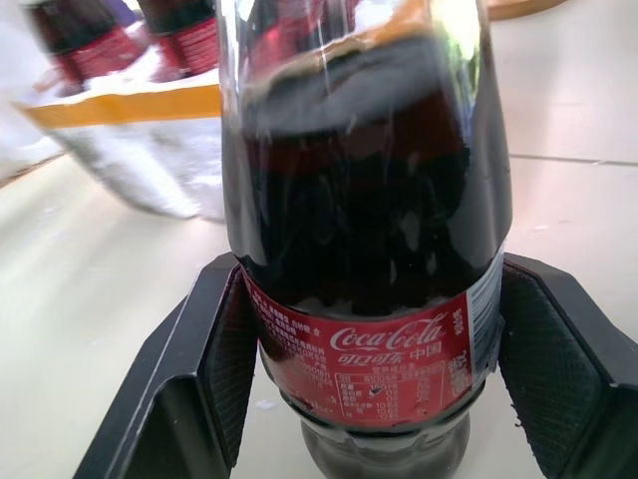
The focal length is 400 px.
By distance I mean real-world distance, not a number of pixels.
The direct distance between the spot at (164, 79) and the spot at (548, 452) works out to 21.7cm.
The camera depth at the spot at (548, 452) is 6.5cm.
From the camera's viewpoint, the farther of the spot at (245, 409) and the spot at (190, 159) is the spot at (190, 159).
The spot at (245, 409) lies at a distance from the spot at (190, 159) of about 17.2cm.
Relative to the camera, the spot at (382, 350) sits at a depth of 6.1cm.
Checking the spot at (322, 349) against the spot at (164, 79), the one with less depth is the spot at (322, 349).
